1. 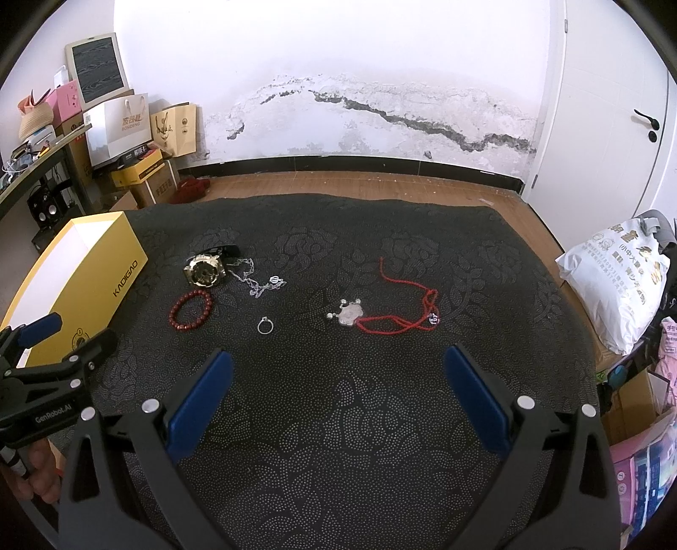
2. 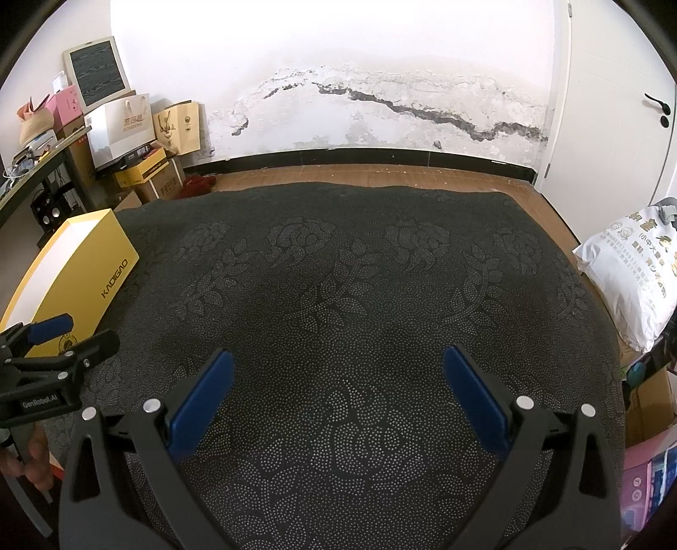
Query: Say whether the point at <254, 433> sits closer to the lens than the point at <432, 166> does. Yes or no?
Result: Yes
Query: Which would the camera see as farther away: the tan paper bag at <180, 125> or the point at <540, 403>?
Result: The tan paper bag at <180, 125>
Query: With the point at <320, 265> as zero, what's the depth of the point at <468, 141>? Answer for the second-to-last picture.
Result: 98.8 cm
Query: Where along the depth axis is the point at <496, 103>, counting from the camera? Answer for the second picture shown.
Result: 108.9 cm
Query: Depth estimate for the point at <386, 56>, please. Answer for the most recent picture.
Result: 100.7 cm
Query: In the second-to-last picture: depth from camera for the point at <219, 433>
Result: 20.6 cm
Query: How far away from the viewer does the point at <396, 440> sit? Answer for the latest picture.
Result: 17.6 cm
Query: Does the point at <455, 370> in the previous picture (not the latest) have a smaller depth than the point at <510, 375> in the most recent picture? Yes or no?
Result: Yes
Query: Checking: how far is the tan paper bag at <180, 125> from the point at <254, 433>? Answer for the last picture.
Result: 169.8 cm
